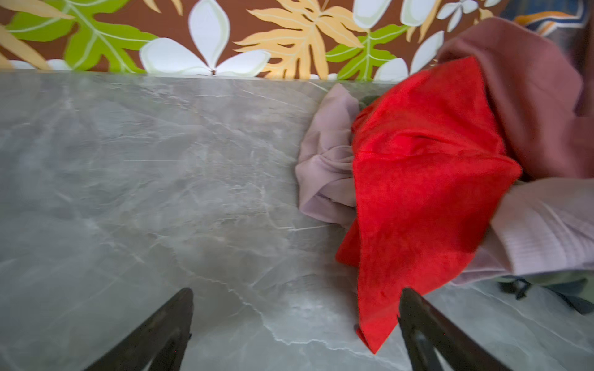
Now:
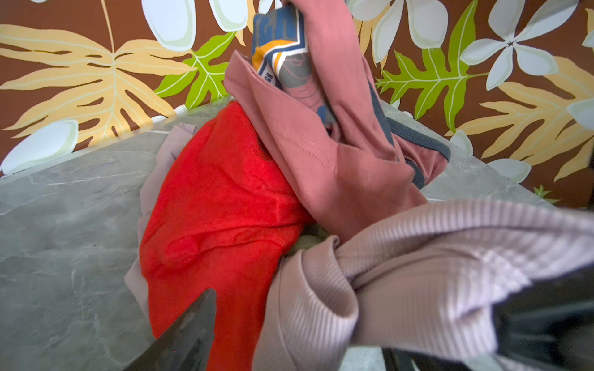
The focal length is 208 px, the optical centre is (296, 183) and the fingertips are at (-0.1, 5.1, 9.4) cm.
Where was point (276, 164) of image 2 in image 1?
[502, 113]
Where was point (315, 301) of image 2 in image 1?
out of view
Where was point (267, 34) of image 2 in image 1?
[540, 6]
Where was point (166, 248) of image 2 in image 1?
[394, 136]
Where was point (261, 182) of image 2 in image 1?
[484, 122]
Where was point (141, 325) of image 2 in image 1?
[290, 209]
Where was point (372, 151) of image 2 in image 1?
out of view
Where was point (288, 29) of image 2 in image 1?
[570, 5]
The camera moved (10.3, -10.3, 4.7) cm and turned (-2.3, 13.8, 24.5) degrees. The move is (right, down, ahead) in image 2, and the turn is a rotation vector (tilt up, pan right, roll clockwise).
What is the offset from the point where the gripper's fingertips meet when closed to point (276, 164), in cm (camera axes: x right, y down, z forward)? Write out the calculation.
In image 1: (502, 113)
Lens distortion: small
Corrected for the turn = (502, 113) rotated by (2.3, -13.8, -24.5) degrees = (385, 57)
Parallax in x = 385 − 276 = 109 px
Pixels from centre = 385 − 296 = 89 px
Depth = (focal length × move right − pixels from centre × move ahead) / parallax = (208 × 10.3 − 89 × 4.7) / 109 = (2142.4 − 418.3) / 109 = 1724.1 / 109 = 15.8 cm
Right of the camera = (x − centre x) × depth / focal length = (276 − 296) × 15.8 / 208 = -1.5 cm
Down from the camera = (y − centre y) × depth / focal length = (164 − 183) × 15.8 / 208 = -1.4 cm
From the fingertips = (right, down, depth) − fingertips = (-1.5, -1.4, 15.8) − (-0.1, 5.1, 9.4) = (-1.4, -6.5, 6.4) cm
Between the fingers? no
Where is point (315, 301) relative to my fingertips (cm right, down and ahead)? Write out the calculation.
In image 1: out of view, so can't triangulate
Estimated depth ≈ 7.8 cm
Right of the camera ≈ 0.7 cm
Down from the camera ≈ 4.2 cm
From the fingertips = (right, down, depth) − fingertips = (0.7, 4.2, 7.8) − (-0.1, 5.1, 9.4) = (0.8, -0.9, -1.6) cm
Between the fingers? maybe
